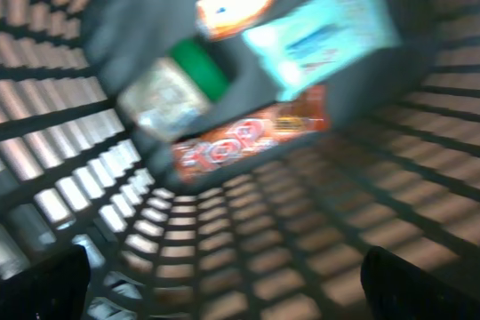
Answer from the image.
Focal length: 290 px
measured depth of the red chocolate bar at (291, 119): 315 mm
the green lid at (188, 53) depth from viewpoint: 252 mm
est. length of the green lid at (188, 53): 60 mm
